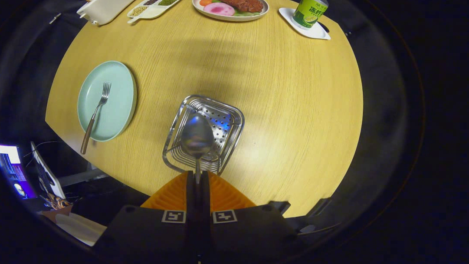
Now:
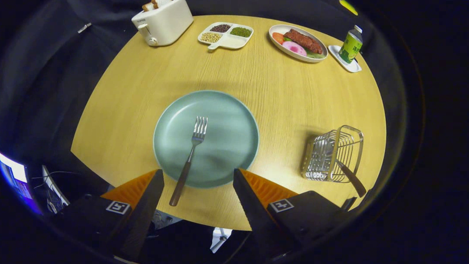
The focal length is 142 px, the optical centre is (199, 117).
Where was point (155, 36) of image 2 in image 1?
[95, 19]
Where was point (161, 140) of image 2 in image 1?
[83, 105]
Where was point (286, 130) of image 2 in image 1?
[172, 92]
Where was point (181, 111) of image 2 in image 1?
[97, 80]
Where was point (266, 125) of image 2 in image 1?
[152, 88]
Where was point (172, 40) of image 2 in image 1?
[109, 19]
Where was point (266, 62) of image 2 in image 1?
[177, 26]
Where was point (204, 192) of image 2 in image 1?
[108, 144]
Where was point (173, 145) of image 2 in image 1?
[90, 107]
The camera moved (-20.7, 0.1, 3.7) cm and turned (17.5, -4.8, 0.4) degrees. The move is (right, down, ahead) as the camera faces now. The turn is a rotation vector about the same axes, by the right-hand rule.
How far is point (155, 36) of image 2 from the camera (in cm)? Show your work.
In image 1: (95, 19)
Lens distortion: too large to triangulate
Estimated depth ≈ 38.4 cm
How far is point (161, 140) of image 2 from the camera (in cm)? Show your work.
In image 1: (83, 105)
Lens distortion: too large to triangulate
Estimated depth ≈ 27.7 cm
